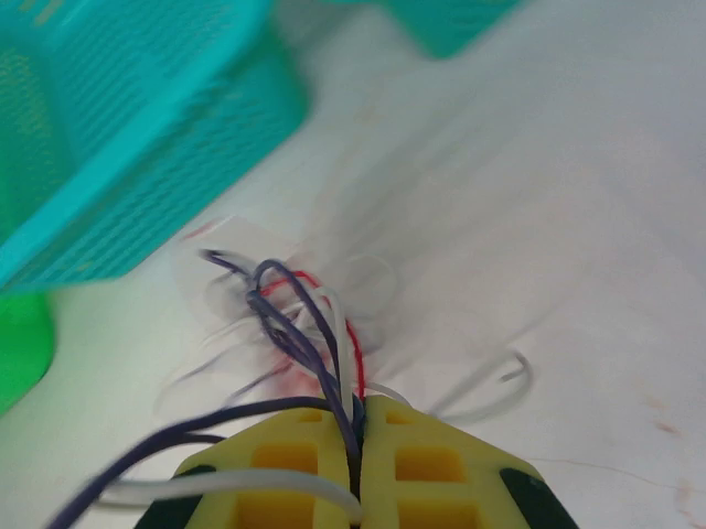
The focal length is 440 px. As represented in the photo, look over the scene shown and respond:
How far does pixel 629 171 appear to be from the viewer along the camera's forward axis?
0.194 metres

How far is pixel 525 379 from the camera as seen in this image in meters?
0.196

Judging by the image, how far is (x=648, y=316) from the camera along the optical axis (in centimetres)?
18.1

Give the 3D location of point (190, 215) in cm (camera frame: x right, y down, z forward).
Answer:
(-10.7, -3.3, 28.8)

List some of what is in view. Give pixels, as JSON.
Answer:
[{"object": "cables", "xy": [300, 322]}]

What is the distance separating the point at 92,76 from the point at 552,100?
1.227 feet

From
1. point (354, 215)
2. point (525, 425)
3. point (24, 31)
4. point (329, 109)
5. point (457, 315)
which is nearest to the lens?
point (525, 425)

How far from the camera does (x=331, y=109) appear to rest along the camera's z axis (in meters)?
0.268

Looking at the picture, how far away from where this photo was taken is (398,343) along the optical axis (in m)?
0.224

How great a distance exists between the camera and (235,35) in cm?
16.6

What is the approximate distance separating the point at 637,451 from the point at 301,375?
0.161m

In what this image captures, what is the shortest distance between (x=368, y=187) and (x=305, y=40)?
120mm

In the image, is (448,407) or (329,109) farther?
(329,109)

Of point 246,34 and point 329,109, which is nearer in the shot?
point 246,34

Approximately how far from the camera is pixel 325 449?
70mm

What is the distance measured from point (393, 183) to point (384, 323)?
0.077m

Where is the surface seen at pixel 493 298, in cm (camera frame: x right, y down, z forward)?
(6.9, 1.6, 20.8)

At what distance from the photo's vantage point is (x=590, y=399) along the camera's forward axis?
0.604 ft
